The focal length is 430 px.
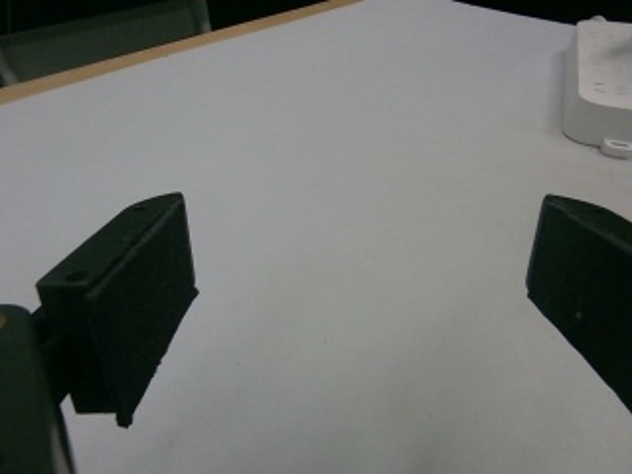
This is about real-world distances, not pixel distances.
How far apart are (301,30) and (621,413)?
52.9 centimetres

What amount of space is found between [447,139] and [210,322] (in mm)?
221

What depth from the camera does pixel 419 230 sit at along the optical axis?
24.3cm

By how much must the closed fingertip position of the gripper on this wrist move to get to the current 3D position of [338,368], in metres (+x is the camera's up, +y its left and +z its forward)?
(-0.053, 0.004, 0.069)

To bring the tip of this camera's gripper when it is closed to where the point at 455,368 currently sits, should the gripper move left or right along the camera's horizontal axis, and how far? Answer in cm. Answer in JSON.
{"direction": "right", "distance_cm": 4.5}

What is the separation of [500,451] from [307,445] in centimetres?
7.0

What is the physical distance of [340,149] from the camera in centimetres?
31.5

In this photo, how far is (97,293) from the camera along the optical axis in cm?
6.8

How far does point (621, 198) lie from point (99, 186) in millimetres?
335

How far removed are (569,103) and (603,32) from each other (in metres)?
0.149

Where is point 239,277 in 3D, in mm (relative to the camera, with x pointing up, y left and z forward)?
(-21, 39, 222)

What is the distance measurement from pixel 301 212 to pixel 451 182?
0.101m

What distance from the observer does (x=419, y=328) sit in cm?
19.3

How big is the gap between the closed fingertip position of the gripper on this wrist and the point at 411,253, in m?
0.125

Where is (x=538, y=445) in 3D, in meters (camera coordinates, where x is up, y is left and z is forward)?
(-0.076, -0.081, 0.152)

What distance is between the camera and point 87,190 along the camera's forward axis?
0.947 ft

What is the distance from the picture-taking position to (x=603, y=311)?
0.260 ft

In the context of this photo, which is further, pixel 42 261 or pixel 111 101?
pixel 111 101

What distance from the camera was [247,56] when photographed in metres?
0.476

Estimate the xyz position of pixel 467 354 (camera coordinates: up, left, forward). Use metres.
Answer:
(-0.050, -0.065, 0.181)

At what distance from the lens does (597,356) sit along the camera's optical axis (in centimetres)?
8.2

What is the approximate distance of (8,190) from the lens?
0.292 metres

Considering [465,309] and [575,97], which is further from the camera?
[575,97]

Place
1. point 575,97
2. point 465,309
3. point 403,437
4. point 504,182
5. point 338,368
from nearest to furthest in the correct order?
point 403,437 < point 338,368 < point 465,309 < point 504,182 < point 575,97

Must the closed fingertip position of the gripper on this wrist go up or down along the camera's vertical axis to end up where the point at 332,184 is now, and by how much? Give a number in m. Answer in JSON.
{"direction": "up", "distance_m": 0.036}

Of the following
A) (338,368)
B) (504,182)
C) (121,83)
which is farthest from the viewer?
(121,83)

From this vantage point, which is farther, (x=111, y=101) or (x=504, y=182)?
(x=111, y=101)
